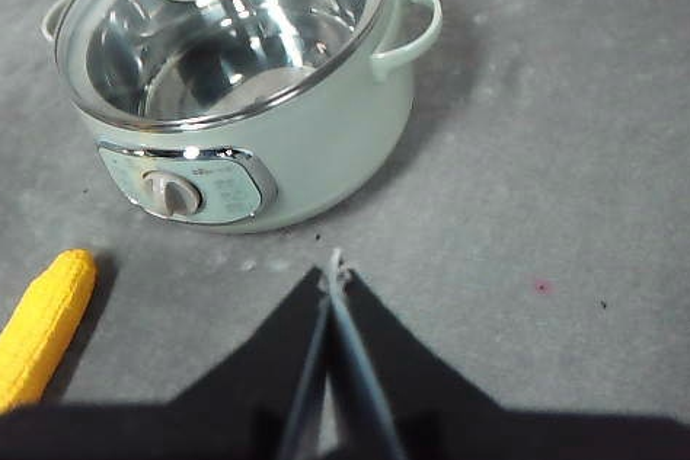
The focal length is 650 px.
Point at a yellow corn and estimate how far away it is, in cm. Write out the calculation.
Location: (13, 373)
Edges: (7, 323), (60, 356)
Size in pixels = √((60 − 7)² + (356 − 323)²) = 62 px
True size ≈ 4.2 cm
Depth = focal length × true size ÷ size in pixels = 650 × 4.2 ÷ 62 = 44.0 cm
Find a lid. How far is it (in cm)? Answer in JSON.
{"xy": [233, 6], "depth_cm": 52.8}
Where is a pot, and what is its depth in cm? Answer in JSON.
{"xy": [233, 57], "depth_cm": 56.1}
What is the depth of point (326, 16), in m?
0.53
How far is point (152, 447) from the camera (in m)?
0.05
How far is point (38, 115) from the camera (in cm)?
62.7
